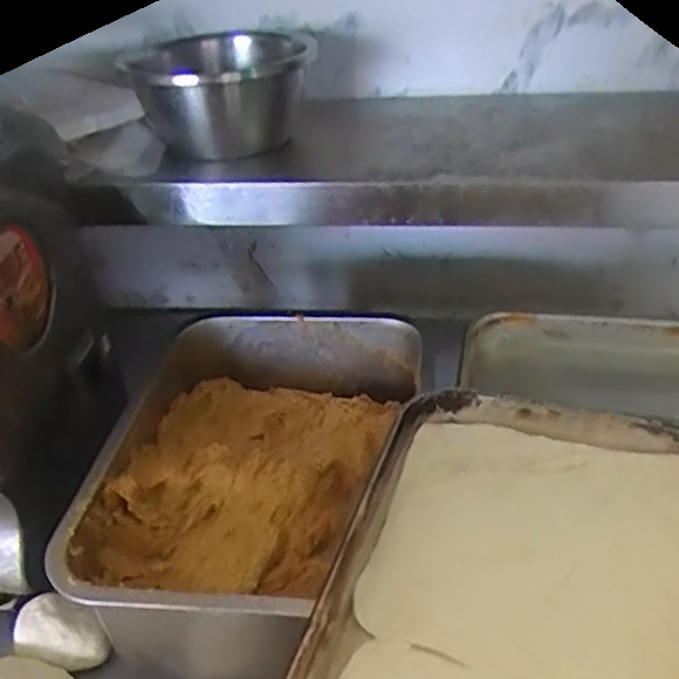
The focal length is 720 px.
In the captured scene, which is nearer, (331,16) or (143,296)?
(331,16)

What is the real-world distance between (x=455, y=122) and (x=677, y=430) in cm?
43.8

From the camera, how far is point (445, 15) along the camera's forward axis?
2.832ft

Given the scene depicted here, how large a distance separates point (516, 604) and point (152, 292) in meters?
0.76

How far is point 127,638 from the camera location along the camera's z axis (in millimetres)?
536

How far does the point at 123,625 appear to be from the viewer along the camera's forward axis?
1.740ft

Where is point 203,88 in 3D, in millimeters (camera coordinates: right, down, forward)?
(-134, -247, 707)

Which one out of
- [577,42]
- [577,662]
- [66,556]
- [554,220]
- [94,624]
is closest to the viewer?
[577,662]

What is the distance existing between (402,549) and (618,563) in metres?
0.13

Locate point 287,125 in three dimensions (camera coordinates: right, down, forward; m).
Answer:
(-0.056, -0.229, 0.771)

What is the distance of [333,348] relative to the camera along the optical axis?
76.4 cm

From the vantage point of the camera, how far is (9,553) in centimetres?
58.3

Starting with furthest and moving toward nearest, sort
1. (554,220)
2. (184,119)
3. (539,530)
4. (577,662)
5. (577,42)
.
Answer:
(577,42) > (184,119) > (554,220) > (539,530) > (577,662)

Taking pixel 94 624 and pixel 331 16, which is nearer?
pixel 94 624

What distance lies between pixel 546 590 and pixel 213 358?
423mm

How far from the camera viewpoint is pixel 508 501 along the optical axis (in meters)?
0.47

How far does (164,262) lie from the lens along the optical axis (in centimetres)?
96.7

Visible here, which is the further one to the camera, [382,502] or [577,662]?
[382,502]

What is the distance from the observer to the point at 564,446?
19.76 inches

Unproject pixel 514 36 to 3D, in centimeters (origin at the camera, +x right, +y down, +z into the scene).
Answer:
(22.1, -38.2, 90.9)

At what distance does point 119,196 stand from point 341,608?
469 millimetres

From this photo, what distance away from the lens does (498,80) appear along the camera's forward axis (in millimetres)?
932

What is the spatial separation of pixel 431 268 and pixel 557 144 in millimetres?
338
